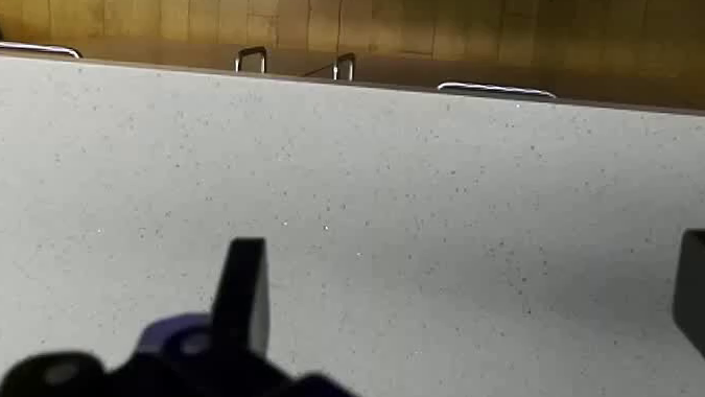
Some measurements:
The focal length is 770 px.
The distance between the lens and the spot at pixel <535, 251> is 54.5 centimetres.
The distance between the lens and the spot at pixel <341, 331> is 58.4 centimetres.
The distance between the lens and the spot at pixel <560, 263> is 54.4 centimetres.
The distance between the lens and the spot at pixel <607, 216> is 53.1 centimetres.
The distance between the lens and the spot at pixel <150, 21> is 167.2 centimetres.
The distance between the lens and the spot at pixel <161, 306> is 60.2 centimetres.
